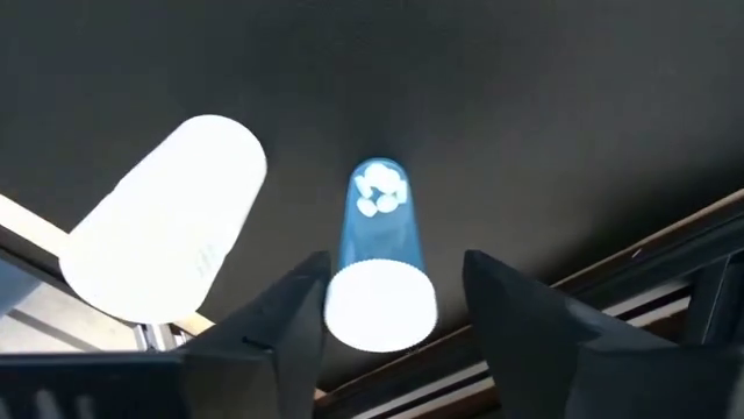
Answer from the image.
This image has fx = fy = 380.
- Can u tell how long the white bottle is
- ~6.3 cm
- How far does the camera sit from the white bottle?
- ~8.2 cm
